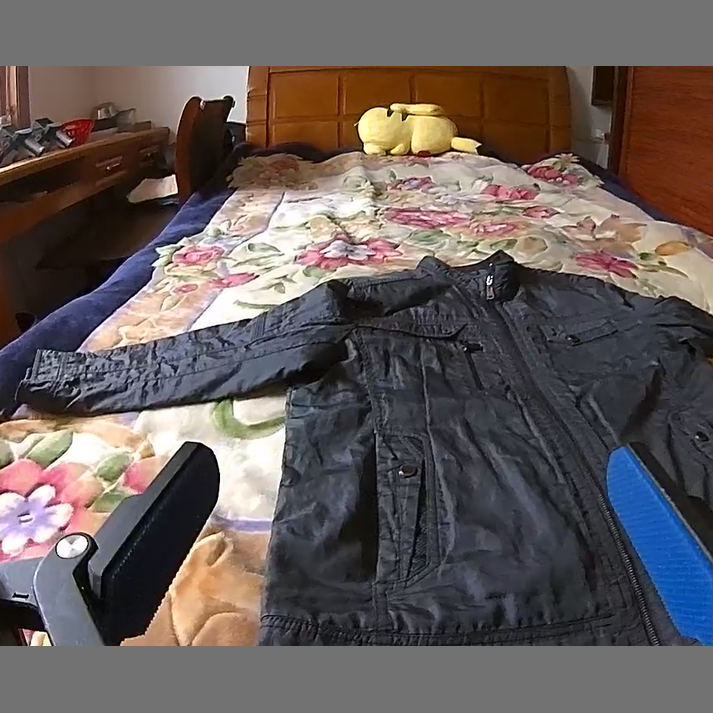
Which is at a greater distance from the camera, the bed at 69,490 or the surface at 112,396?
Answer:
surface at 112,396
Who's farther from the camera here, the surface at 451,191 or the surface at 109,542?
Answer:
surface at 451,191
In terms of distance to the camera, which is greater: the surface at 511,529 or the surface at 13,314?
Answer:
surface at 13,314
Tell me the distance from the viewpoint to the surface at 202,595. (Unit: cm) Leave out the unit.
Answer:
26.3
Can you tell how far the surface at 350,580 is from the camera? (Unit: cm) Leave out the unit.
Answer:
27.8
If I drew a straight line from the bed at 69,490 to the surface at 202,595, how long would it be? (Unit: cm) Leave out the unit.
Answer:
19.4
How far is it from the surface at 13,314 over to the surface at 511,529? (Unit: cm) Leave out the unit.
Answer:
129.0
